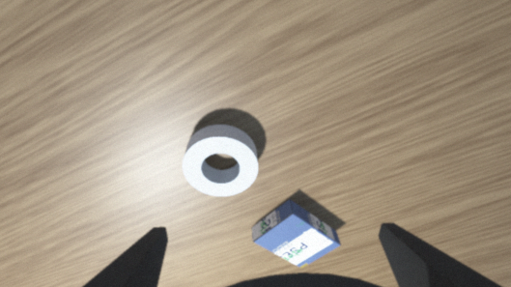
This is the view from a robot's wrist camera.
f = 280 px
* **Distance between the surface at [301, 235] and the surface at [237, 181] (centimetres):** 9.7
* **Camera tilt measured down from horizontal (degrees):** 57
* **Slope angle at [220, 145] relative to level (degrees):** 0
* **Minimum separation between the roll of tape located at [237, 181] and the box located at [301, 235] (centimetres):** 5.3
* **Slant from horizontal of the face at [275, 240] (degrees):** 0
